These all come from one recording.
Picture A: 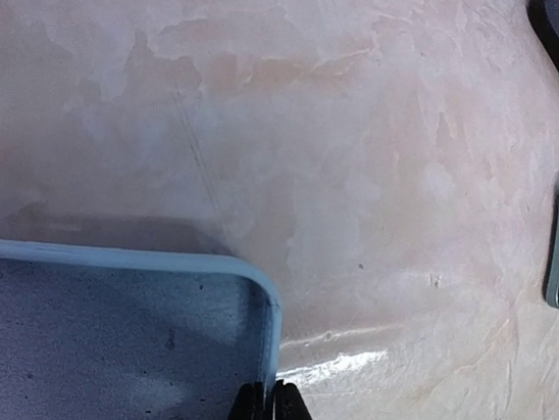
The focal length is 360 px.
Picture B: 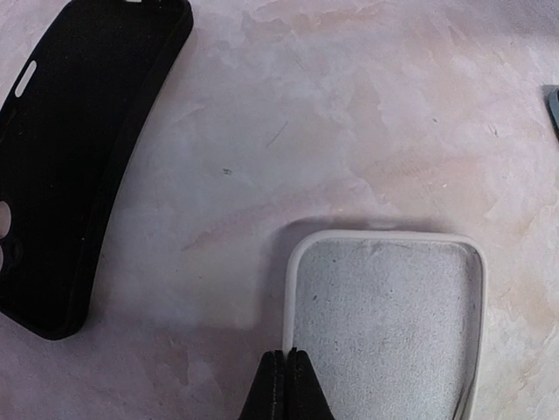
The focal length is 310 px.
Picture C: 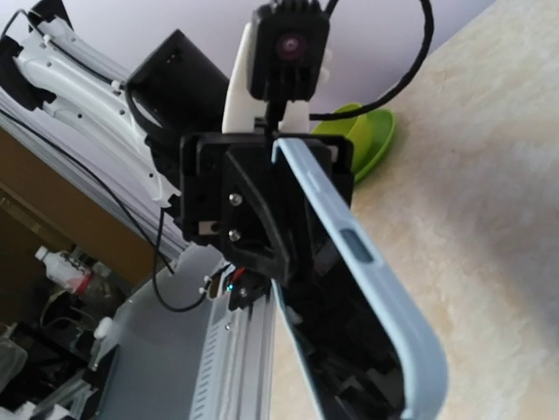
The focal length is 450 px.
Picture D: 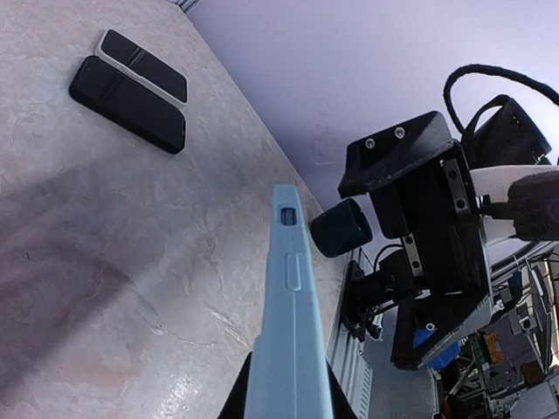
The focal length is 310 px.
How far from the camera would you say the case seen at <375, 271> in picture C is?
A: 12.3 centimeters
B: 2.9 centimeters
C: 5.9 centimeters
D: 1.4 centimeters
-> A
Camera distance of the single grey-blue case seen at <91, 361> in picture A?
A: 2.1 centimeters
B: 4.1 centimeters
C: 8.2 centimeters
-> C
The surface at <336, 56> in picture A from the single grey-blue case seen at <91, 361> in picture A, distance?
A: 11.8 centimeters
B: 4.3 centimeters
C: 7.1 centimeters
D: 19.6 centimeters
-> A
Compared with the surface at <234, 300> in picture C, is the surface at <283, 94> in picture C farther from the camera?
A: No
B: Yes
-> A
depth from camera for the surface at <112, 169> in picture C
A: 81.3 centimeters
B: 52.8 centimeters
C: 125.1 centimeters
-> A
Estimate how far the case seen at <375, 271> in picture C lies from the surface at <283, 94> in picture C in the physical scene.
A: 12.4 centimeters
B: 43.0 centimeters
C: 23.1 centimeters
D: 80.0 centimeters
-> A
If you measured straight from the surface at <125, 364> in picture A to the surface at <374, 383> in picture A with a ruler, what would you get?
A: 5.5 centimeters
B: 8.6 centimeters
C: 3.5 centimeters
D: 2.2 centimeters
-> B
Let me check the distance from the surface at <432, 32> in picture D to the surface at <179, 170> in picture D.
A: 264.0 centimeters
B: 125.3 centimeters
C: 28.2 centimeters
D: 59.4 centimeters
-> D
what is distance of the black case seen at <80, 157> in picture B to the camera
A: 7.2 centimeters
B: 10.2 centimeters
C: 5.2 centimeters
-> B
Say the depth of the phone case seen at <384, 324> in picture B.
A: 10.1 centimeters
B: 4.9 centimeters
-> A
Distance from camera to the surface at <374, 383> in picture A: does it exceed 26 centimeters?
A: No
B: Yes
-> A
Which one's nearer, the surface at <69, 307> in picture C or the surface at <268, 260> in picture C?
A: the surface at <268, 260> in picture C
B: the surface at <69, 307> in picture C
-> A
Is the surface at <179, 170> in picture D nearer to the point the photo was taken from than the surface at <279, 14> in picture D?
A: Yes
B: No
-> A
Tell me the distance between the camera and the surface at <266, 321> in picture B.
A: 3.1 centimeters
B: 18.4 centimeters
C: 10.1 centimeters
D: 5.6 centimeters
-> C
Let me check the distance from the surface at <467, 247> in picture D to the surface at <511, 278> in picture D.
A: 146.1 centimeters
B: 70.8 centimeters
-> B
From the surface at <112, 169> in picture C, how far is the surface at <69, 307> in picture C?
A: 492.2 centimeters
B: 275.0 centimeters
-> B
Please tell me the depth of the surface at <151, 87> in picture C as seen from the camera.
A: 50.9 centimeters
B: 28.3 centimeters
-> B
